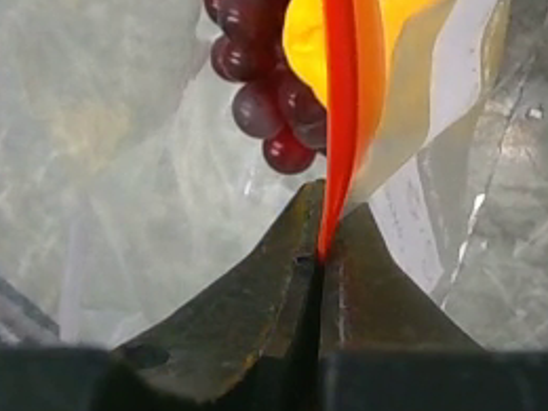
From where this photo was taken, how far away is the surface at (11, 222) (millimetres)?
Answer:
Roughly 564 millimetres.
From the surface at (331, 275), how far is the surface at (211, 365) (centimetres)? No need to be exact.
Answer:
Roughly 3 centimetres.
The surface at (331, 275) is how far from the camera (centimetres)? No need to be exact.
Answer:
Roughly 10 centimetres.
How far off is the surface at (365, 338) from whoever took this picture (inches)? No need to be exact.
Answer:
Roughly 3 inches.
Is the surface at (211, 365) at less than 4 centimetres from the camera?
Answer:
No.
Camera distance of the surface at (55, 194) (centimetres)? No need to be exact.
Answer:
Roughly 53 centimetres.
